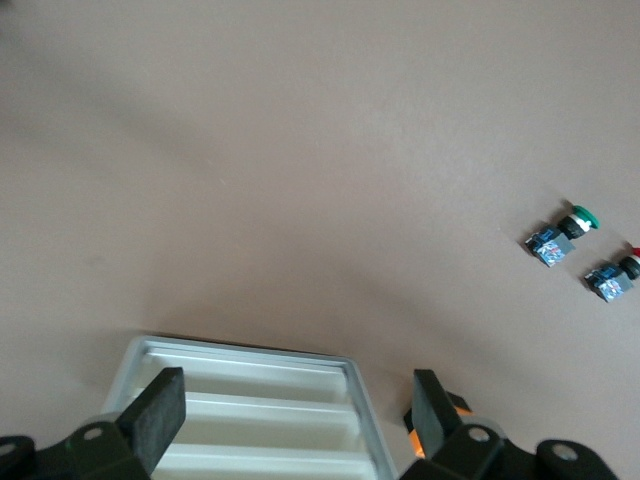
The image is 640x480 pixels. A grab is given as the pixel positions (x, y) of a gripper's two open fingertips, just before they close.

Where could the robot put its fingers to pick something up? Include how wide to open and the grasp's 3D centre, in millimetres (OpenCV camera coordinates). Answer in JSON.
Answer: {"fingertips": [[525, 252], [582, 202]], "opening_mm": 90, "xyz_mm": [294, -21, 491]}

